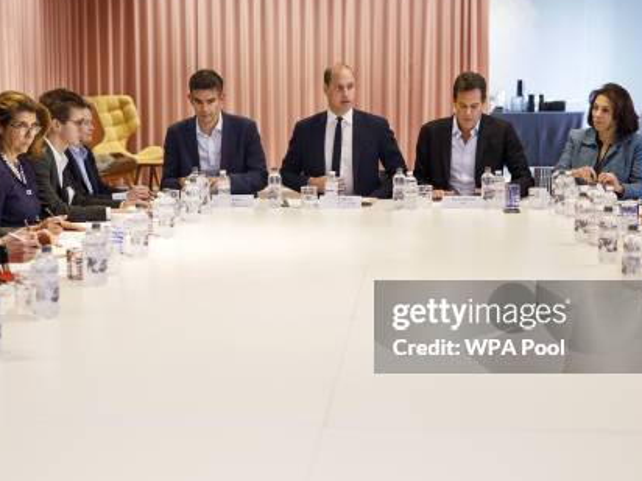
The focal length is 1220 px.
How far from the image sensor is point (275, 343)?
315 cm

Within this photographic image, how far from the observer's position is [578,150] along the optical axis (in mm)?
7066

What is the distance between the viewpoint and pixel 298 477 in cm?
213

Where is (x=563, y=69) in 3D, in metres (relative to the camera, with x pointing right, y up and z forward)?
(3.35, 2.37, 16.90)

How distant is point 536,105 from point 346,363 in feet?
37.2

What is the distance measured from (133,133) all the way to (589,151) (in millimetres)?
5975

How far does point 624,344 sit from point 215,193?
3644 mm

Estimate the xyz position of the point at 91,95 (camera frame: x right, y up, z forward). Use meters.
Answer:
(-2.36, 1.49, 12.43)

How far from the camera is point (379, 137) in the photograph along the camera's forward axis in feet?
23.3

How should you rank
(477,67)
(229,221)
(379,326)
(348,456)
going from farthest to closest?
(477,67), (229,221), (379,326), (348,456)

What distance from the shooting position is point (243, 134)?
23.3ft

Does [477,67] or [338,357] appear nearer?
[338,357]

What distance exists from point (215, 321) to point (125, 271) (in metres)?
0.95

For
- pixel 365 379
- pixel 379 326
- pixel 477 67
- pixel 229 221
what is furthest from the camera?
pixel 477 67

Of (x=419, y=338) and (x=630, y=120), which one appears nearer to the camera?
(x=419, y=338)

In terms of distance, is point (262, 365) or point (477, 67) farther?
point (477, 67)

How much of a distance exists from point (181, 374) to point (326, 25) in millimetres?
10009

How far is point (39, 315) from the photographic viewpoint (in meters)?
3.42

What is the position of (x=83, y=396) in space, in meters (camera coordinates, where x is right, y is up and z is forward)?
(-0.51, -0.33, 2.61)

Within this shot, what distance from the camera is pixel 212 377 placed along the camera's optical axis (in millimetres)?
2799

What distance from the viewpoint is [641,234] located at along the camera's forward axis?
4.43m

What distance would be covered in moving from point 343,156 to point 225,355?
4159 mm

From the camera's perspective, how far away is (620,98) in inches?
265
